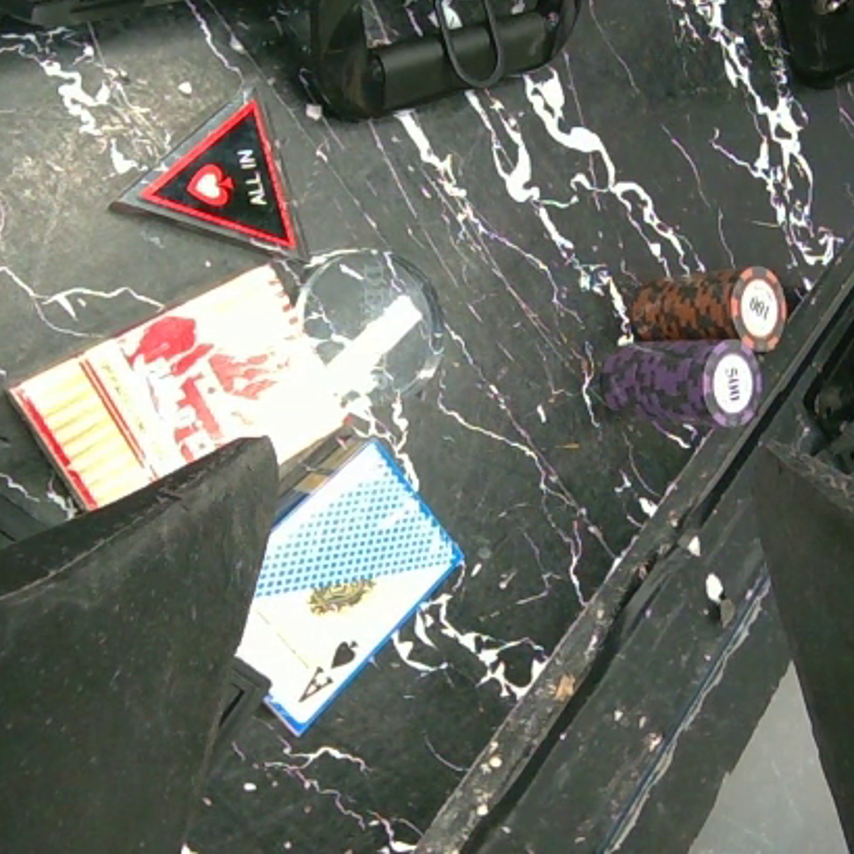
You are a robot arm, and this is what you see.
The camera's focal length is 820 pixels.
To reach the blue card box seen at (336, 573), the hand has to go left.
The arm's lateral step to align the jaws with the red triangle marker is 4.2 in to the left.
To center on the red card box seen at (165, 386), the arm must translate left.
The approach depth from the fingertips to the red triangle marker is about 6.1 in.
